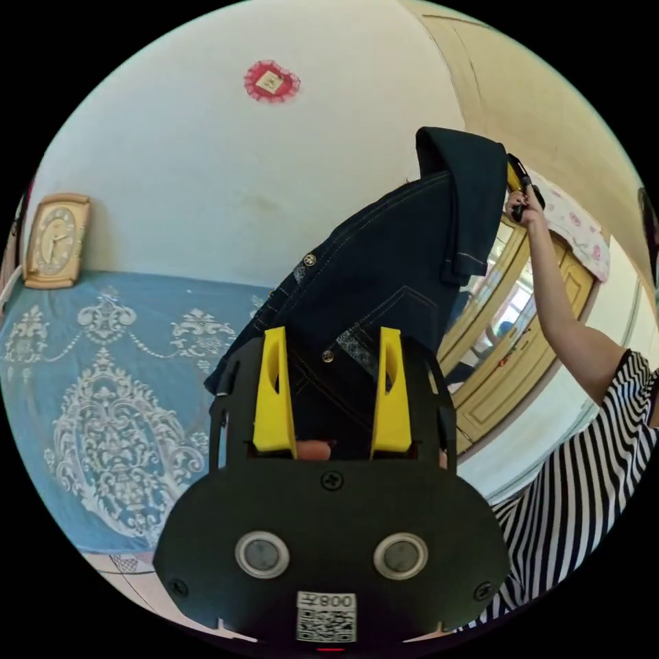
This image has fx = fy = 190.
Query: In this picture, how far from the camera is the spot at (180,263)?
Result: ~673 millimetres.
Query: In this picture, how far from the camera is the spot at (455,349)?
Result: ~1229 millimetres.
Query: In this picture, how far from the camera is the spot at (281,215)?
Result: ~872 millimetres.
